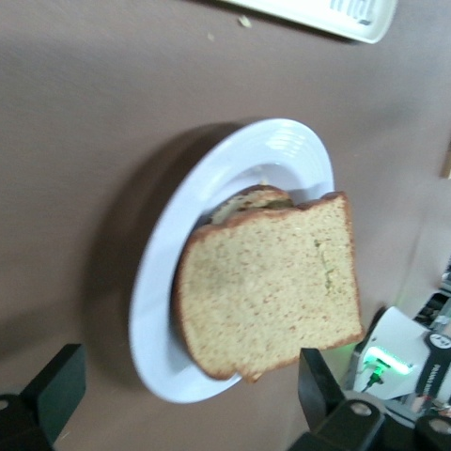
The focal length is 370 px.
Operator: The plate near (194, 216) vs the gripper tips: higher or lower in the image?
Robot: higher
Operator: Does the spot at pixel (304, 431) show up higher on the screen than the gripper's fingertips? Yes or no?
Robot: no
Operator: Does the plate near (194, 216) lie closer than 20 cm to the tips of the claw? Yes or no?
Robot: yes
